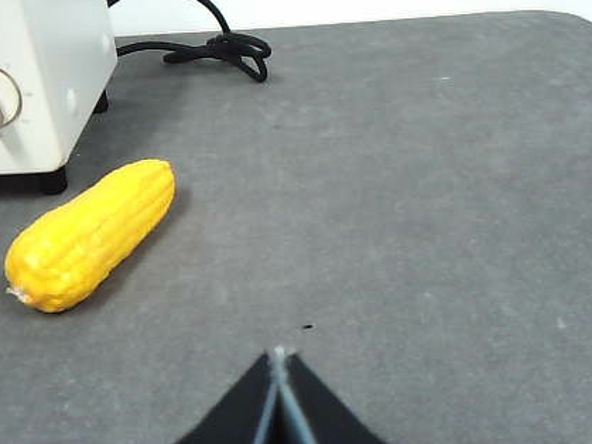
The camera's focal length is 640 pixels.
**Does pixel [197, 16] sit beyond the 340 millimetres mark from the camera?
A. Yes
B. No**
A.

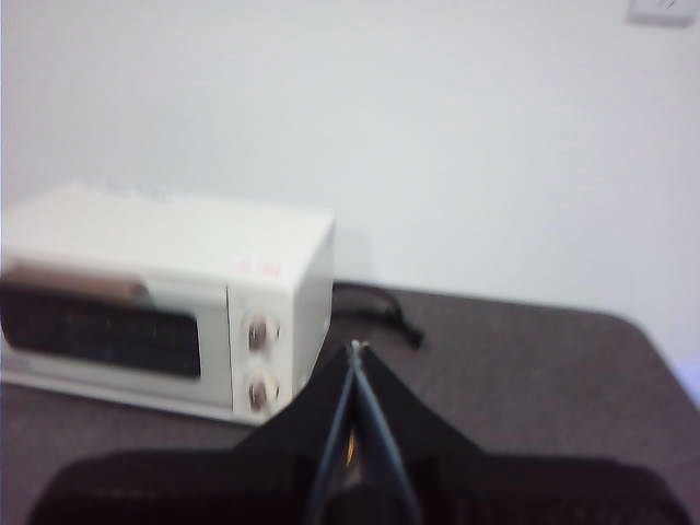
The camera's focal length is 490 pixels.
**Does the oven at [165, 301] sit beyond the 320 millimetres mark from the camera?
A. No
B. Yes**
B.

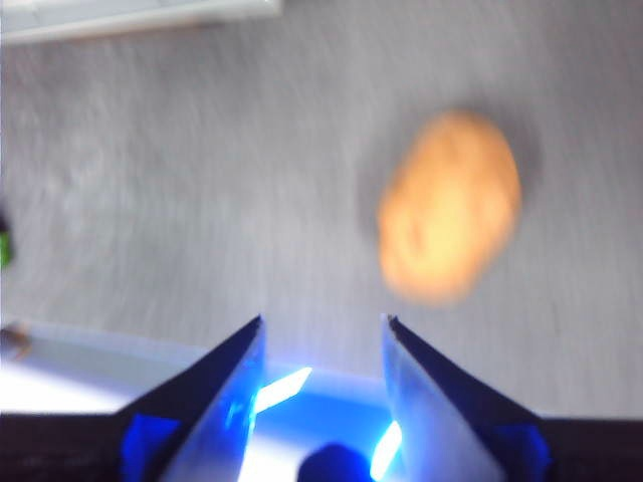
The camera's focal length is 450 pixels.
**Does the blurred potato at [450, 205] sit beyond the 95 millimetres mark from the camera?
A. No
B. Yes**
B.

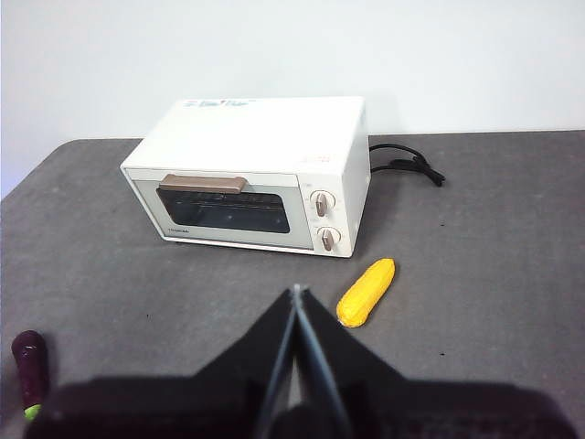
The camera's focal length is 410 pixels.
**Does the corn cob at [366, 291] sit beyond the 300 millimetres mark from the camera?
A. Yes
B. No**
A.

